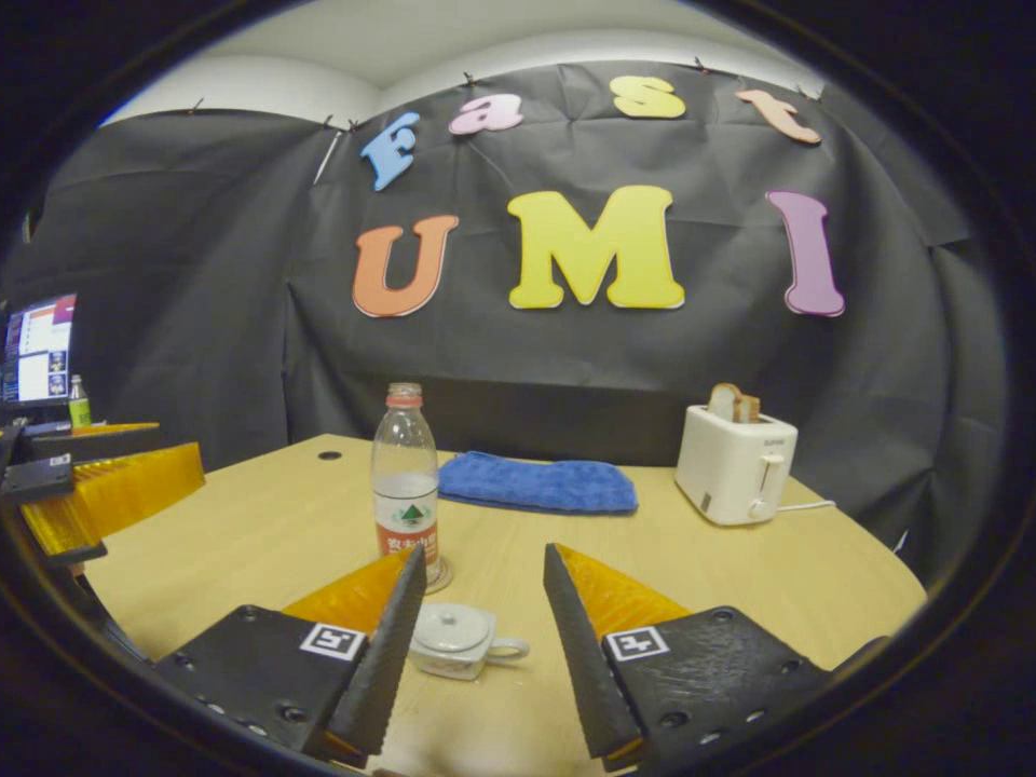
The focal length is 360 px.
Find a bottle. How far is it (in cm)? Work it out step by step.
Pixel: (404, 440)
Edge pixels: (374, 491), (437, 484)
Size in pixels = √((437 − 374)² + (491 − 484)²) = 63 px
Actual size ≈ 5.8 cm
Distance from the camera = focal length × actual size ÷ size in pixels = 360 × 5.8 ÷ 63 = 33.1 cm
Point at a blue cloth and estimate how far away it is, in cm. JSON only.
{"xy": [567, 487], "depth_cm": 56.4}
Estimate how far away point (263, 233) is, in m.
0.849
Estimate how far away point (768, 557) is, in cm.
31.1
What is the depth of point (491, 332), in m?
0.800
